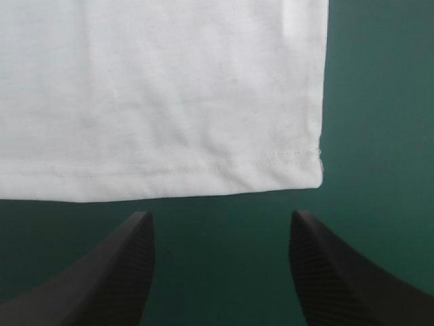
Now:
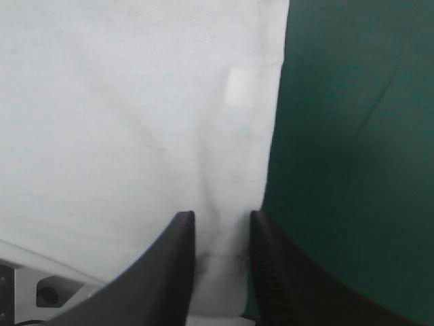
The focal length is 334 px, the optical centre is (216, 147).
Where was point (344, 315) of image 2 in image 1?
on the gripper
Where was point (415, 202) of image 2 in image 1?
out of view
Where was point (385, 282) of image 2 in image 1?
out of view
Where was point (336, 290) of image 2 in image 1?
on the gripper
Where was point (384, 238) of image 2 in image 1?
out of view
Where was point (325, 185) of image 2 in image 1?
out of view
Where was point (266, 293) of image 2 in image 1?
on the gripper
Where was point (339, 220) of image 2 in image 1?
out of view
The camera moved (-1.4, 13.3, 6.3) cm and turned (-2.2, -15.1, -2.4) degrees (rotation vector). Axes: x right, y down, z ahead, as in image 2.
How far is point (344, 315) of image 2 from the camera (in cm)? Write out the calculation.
Match in image 1: it moves with the camera, so can't triangulate
Depth ≈ 6.2 cm
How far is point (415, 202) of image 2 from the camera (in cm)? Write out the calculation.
Match in image 1: out of view, so can't triangulate
Depth ≈ 16.1 cm
